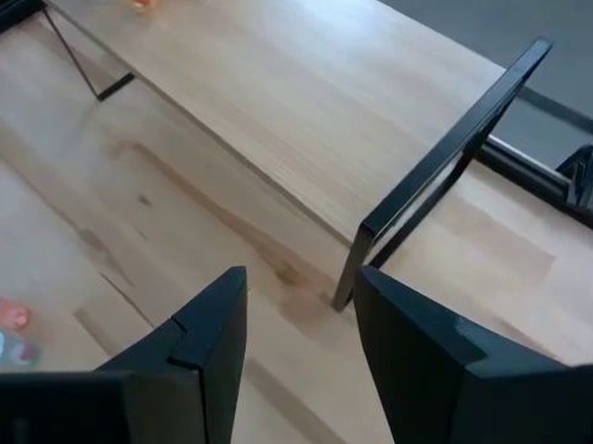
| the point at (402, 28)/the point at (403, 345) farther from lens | the point at (402, 28) |
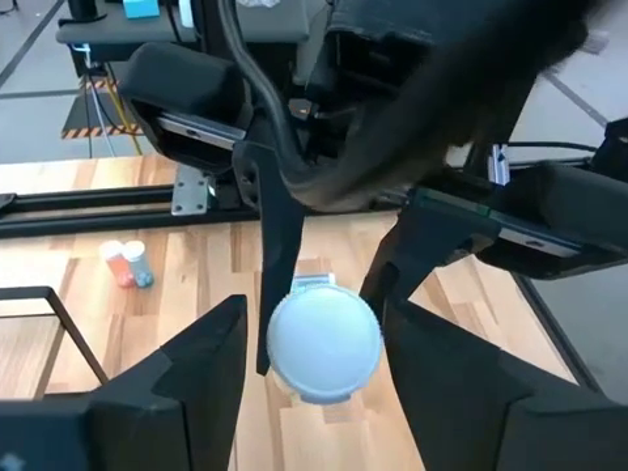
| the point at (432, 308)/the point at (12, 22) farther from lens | the point at (12, 22) |
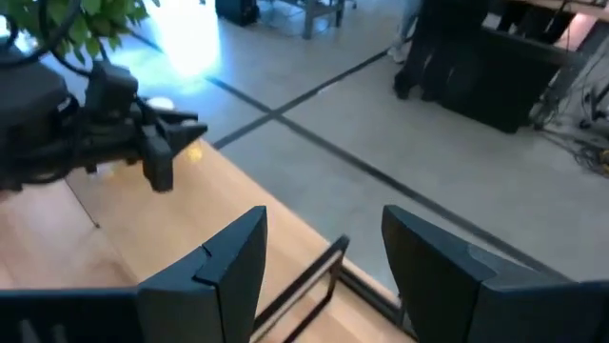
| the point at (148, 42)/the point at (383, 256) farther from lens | the point at (148, 42) |
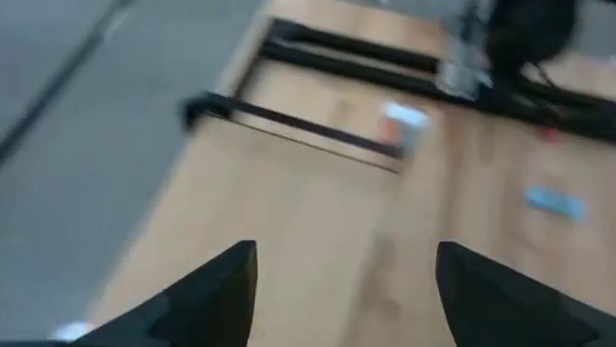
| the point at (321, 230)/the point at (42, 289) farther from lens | the point at (42, 289) |
